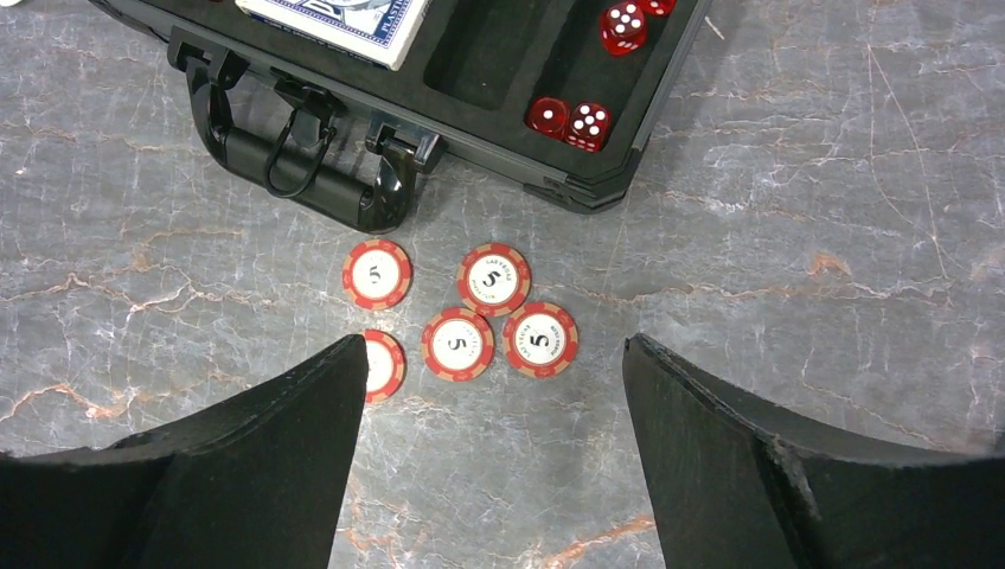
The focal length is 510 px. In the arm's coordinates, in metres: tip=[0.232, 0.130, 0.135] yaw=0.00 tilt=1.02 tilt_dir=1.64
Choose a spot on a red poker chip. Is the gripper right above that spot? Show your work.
Red poker chip: pixel (538, 331)
Spot straight below the gripper: (524, 347)
Offset right in the image: about 0.007 m
Offset up in the image: about 0.008 m
Image right, in the arm's axes = (cos(yaw), sin(yaw)) = (cos(0.00), sin(0.00)) = (1.000, 0.000)
Image up, in the arm's axes = (-sin(yaw), cos(yaw)) = (0.000, 1.000)
Move = offset right * image right + offset up * image up = 0.007 * (1.000, 0.000) + 0.008 * (0.000, 1.000) = (0.007, 0.008) m
Goal = tip + move = (0.232, 0.130) + (0.007, 0.008) = (0.239, 0.138) m
Distance to move = sqrt(0.007^2 + 0.008^2) = 0.011 m
Lined up (within 0.02 m)? 0.011 < 0.02, so yes
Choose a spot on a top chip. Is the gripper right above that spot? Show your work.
Top chip: pixel (378, 266)
Spot straight below the gripper: (524, 347)
Offset right in the image: about -0.082 m
Offset up in the image: about 0.045 m
Image right, in the arm's axes = (cos(yaw), sin(yaw)) = (cos(0.00), sin(0.00)) = (1.000, 0.000)
Image up, in the arm's axes = (-sin(yaw), cos(yaw)) = (0.000, 1.000)
Move = offset right * image right + offset up * image up = -0.082 * (1.000, 0.000) + 0.045 * (0.000, 1.000) = (-0.082, 0.045) m
Goal = tip + move = (0.232, 0.130) + (-0.082, 0.045) = (0.150, 0.175) m
Distance to move = sqrt((-0.082)^2 + 0.045^2) = 0.094 m
Lined up (within 0.02 m)? 0.094 >= 0.02, so no
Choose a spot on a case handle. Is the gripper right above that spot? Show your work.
Case handle: pixel (367, 206)
Spot straight below the gripper: (524, 347)
Offset right in the image: about -0.081 m
Offset up in the image: about 0.073 m
Image right, in the arm's axes = (cos(yaw), sin(yaw)) = (cos(0.00), sin(0.00)) = (1.000, 0.000)
Image up, in the arm's axes = (-sin(yaw), cos(yaw)) = (0.000, 1.000)
Move = offset right * image right + offset up * image up = -0.081 * (1.000, 0.000) + 0.073 * (0.000, 1.000) = (-0.081, 0.073) m
Goal = tip + move = (0.232, 0.130) + (-0.081, 0.073) = (0.151, 0.203) m
Distance to move = sqrt((-0.081)^2 + 0.073^2) = 0.109 m
Lined up (within 0.02 m)? 0.109 >= 0.02, so no
